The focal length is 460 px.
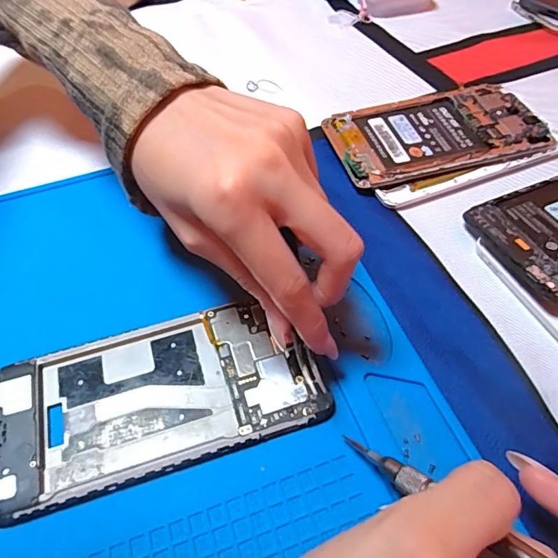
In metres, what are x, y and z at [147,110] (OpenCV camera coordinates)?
(-0.054, -0.069, 0.187)

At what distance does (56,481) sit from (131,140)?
0.146m

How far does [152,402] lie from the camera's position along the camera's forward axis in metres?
0.215

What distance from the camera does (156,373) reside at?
222 mm

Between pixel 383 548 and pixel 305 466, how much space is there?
0.270 feet

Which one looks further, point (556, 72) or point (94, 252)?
point (556, 72)

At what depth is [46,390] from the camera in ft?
0.707

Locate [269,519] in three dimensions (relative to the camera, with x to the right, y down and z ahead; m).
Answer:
(-0.004, 0.097, 0.190)

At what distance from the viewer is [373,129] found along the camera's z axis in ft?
1.040

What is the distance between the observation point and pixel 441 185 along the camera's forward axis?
0.971 ft

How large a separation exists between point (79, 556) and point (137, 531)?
23 mm

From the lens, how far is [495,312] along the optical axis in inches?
9.46

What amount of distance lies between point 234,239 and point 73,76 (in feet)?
0.377

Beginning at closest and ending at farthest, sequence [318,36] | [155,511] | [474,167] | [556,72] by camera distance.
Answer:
[155,511] → [474,167] → [556,72] → [318,36]

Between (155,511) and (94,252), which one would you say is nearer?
(155,511)

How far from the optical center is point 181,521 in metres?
0.189

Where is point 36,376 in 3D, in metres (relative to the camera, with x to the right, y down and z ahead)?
(-0.115, 0.046, 0.218)

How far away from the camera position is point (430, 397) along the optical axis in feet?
0.714

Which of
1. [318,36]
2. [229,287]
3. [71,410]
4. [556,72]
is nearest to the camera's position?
[71,410]

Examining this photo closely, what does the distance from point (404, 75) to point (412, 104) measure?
2.63 inches

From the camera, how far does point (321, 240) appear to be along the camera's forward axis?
0.567ft

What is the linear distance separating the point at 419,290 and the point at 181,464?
149 millimetres

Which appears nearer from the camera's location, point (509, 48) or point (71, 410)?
point (71, 410)
